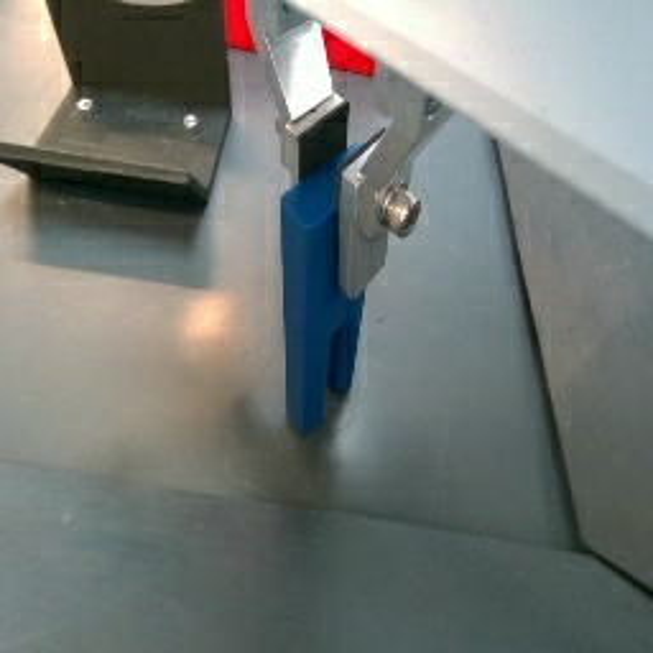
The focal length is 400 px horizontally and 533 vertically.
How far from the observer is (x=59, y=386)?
19.7cm

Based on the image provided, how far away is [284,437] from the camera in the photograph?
0.641 ft

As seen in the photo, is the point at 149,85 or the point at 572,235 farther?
the point at 149,85

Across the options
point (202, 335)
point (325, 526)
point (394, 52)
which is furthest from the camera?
point (202, 335)

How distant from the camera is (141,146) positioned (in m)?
0.27

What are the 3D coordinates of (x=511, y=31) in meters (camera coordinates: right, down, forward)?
(0.032, -0.037, 0.065)

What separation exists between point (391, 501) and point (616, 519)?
95 millimetres

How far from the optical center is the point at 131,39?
0.27 meters

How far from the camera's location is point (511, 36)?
65mm

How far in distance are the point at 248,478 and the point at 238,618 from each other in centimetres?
6.8

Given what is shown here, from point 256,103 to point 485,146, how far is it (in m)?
0.19

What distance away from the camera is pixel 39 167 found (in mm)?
228

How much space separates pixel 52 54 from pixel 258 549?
350mm

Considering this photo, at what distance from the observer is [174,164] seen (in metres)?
0.27

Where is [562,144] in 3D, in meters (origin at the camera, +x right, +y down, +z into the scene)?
(0.038, -0.021, 0.061)

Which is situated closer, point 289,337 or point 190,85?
point 289,337

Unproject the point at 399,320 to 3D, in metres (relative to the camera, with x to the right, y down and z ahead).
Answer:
(0.047, -0.003, 0.233)

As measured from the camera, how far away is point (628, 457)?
6.87 inches

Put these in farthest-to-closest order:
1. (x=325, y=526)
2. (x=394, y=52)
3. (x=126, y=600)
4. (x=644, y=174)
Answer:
(x=325, y=526) → (x=126, y=600) → (x=394, y=52) → (x=644, y=174)

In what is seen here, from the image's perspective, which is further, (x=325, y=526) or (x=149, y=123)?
(x=149, y=123)

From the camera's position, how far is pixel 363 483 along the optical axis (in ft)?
0.62

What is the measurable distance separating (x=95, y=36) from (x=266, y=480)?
0.26 m

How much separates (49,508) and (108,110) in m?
0.22
